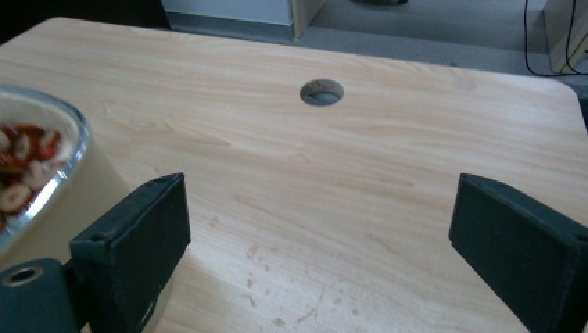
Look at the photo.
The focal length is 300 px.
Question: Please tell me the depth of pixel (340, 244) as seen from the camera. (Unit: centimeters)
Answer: Somewhere near 22.7 centimetres.

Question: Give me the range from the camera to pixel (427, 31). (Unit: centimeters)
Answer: Approximately 150.2 centimetres.

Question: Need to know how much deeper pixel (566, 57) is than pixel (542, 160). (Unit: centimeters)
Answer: 94.2 centimetres, approximately.

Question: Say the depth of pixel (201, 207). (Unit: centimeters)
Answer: It's roughly 25.9 centimetres from the lens.

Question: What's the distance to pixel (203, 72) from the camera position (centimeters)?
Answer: 39.0 centimetres or so.

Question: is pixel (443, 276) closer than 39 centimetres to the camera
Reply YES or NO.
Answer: YES

